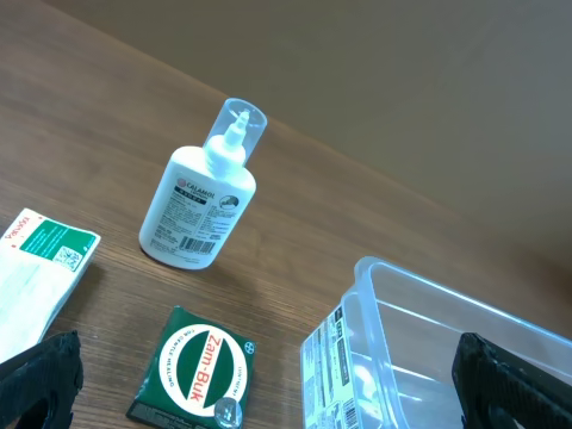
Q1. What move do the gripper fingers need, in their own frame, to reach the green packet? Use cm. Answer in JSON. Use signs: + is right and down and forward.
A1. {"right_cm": -4.2, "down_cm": 11.1, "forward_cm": 9.9}

